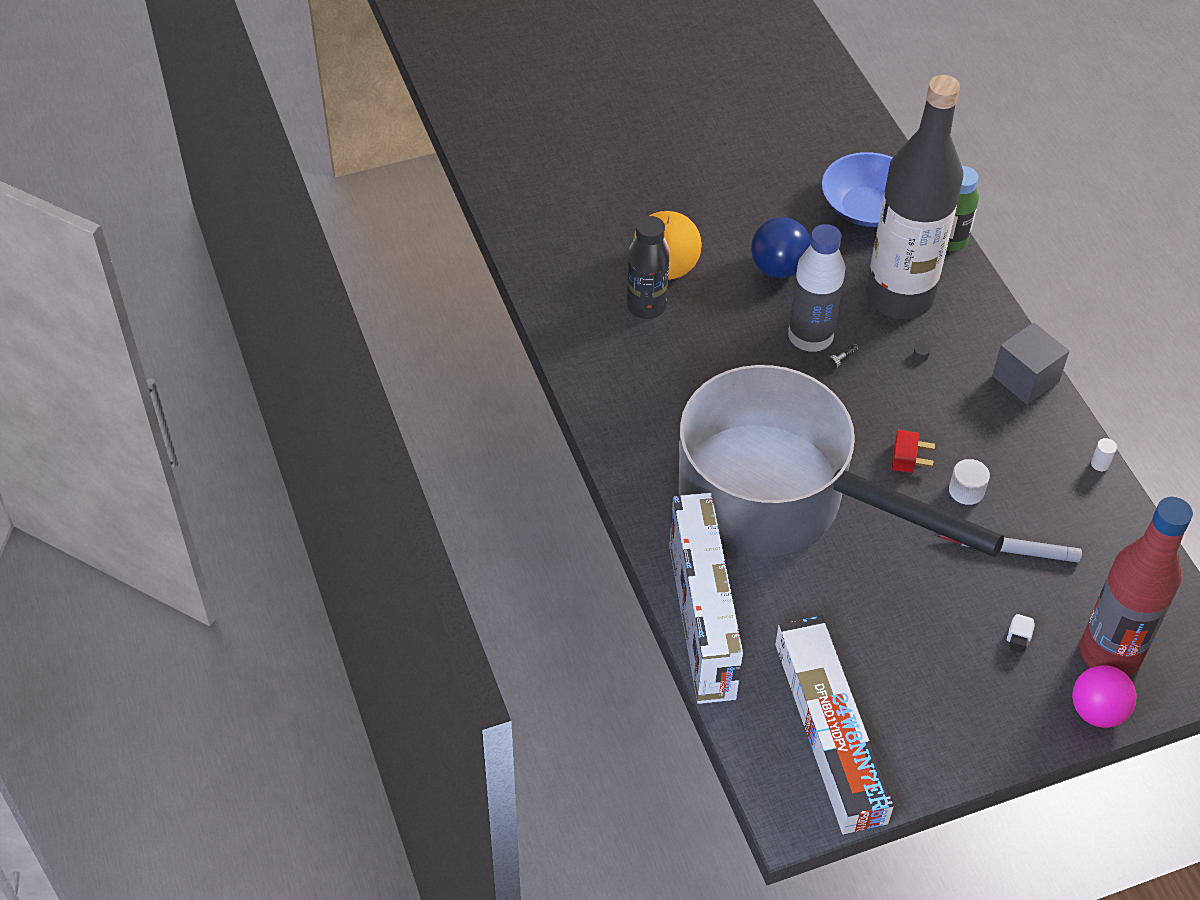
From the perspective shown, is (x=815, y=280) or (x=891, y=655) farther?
(x=815, y=280)

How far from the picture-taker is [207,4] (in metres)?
1.689

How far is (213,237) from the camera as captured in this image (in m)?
2.697

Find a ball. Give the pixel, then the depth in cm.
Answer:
(779, 247), 198.2 cm

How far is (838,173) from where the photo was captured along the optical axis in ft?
6.904

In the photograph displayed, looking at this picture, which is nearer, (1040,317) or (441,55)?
(441,55)

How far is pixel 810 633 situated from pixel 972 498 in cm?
25.2

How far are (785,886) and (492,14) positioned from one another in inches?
45.78

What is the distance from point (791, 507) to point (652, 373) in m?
0.278

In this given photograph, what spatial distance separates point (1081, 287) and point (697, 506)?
56.30 inches

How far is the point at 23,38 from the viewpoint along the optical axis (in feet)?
10.779

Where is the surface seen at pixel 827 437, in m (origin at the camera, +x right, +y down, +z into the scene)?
(0.231, -0.013, 1.855)

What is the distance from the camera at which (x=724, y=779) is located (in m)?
1.668

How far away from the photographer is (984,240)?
3.012 metres

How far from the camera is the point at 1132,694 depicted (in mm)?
1664

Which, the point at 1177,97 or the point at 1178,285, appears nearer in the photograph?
the point at 1178,285

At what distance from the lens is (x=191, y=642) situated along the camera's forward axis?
8.296 feet

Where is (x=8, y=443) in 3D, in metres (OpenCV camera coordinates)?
(-0.787, -0.009, 2.432)

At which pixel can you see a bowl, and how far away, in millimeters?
[857,186], 2115 millimeters
